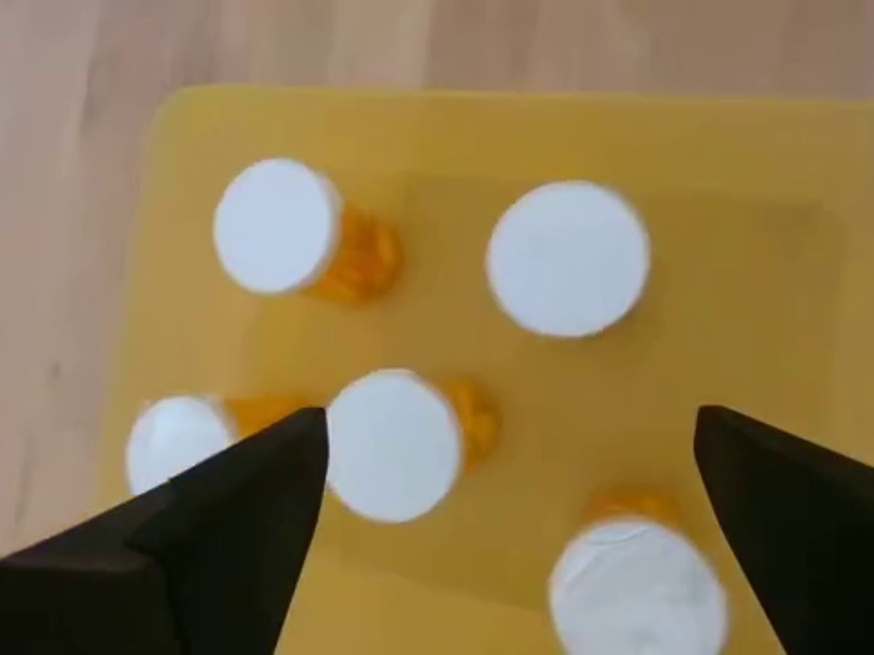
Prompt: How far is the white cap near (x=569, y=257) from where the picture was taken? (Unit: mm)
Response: 166 millimeters.

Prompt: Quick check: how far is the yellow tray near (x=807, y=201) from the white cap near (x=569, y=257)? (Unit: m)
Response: 0.11 meters.

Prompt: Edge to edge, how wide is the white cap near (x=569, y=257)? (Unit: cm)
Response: 5 centimeters.

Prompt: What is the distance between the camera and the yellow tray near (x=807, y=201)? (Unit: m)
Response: 0.21 meters.

